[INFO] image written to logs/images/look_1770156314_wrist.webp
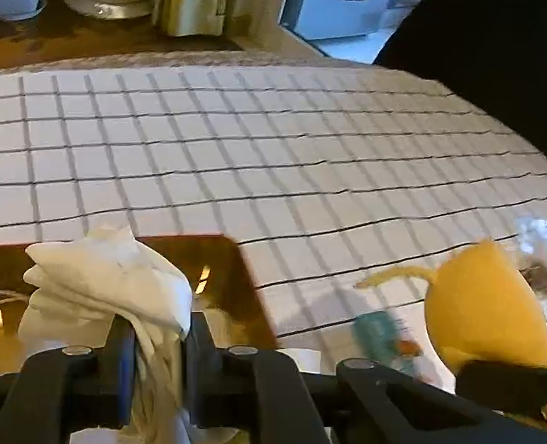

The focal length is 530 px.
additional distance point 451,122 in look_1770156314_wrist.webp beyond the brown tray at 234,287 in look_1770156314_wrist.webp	36.7 cm.
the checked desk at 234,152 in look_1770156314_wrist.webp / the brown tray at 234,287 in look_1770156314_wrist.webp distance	20.6 cm.
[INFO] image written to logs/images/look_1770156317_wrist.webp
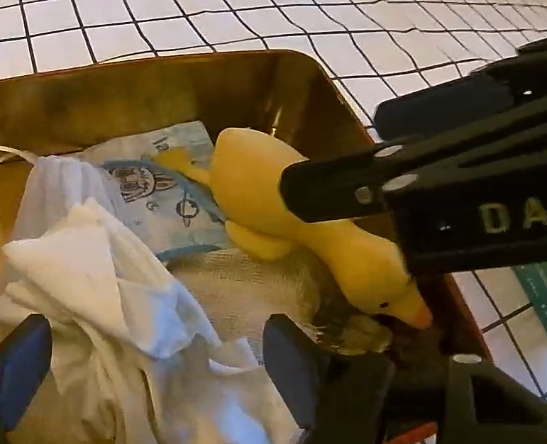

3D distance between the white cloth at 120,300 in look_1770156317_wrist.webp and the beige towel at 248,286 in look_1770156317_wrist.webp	7.0 cm.
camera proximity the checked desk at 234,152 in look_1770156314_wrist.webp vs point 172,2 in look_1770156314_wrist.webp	The checked desk at 234,152 in look_1770156314_wrist.webp.
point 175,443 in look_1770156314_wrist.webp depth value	12.9 cm.
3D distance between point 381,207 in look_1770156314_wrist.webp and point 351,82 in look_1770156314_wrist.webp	26.6 cm.
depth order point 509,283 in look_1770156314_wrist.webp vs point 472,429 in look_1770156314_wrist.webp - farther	Point 509,283 in look_1770156314_wrist.webp.
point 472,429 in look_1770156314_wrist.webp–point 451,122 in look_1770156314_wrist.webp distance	72.2 cm.
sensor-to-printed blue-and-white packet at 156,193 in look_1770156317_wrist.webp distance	23.4 cm.
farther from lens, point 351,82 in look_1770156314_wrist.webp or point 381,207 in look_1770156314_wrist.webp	Point 351,82 in look_1770156314_wrist.webp.
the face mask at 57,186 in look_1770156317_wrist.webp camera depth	19.5 cm.
